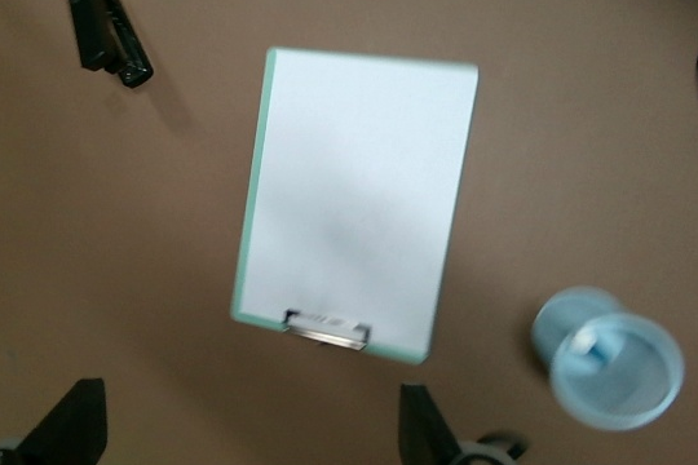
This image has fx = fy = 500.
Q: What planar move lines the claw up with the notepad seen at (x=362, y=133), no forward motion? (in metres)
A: 0.091 metres to the right and 0.100 metres up in the end effector's frame.
